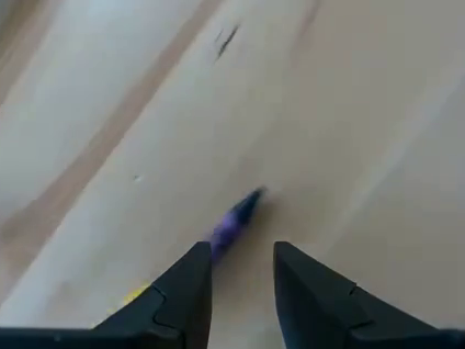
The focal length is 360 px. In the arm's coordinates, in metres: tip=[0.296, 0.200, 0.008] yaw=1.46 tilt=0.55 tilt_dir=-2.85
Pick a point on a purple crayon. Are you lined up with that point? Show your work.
Purple crayon: at (236, 221)
Going straight down, the gripper lands at: (254, 259)
Error right in the picture ≈ -0.006 m
Error up in the picture ≈ 0.013 m
Picture right, in the arm's axes = (cos(yaw), sin(yaw)) = (cos(1.46), sin(1.46)) = (0.111, 0.994)
Picture up, in the arm's axes = (-sin(yaw), cos(yaw)) = (-0.994, 0.111)
Move = error right × picture right + error up × picture up = -0.006 × (0.111, 0.994) + 0.013 × (-0.994, 0.111) = (-0.014, -0.005) m
Target = tip + move = (0.296, 0.200) + (-0.014, -0.005) = (0.282, 0.195) m
Distance to move = √((-0.014)² + (-0.005)²) = 0.015 m
Lined up (within 0.02 m)? 0.015 < 0.02, so yes
